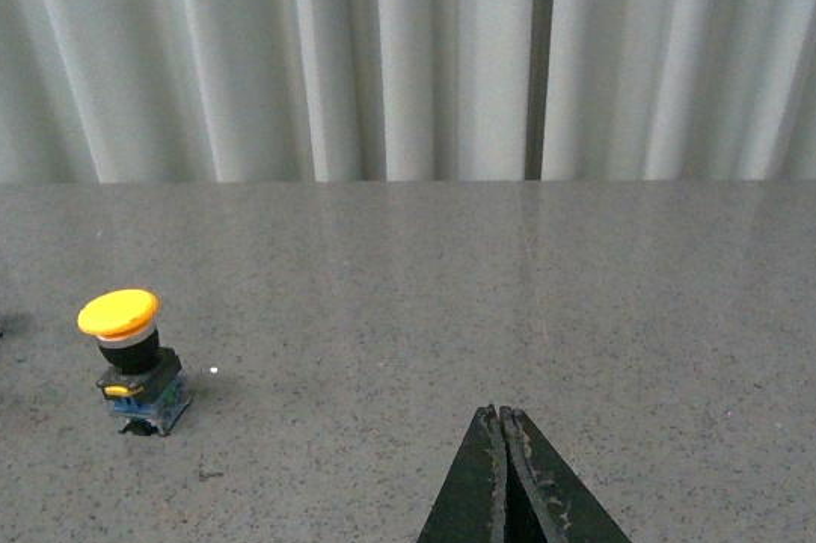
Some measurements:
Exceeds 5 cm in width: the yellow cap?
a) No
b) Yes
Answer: a
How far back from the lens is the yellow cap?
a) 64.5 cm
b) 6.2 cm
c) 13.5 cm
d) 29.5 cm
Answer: d
